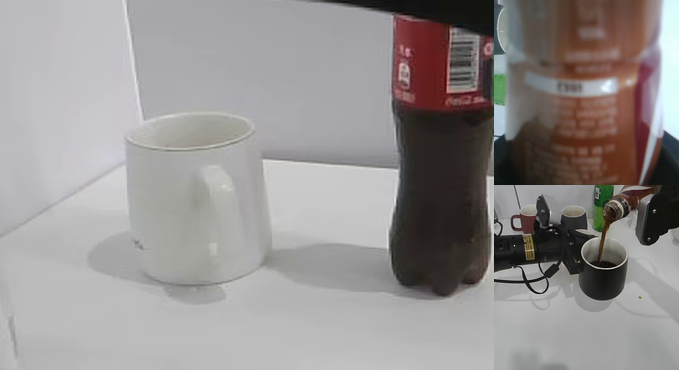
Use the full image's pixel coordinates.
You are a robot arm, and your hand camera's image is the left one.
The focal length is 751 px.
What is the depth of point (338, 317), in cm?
43.7
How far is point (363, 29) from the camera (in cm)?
65.2
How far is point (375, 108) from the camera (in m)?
0.676
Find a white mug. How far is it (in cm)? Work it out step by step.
Pixel: (197, 196)
Endpoints: (129, 207), (266, 190)
Span in the image = sqrt((266 - 129)^2 + (207 - 190)^2) = 138 px
Real span ≈ 8.7 cm
Distance = focal length * real span / span in the image = 751 * 8.7 / 138 = 47.3 cm
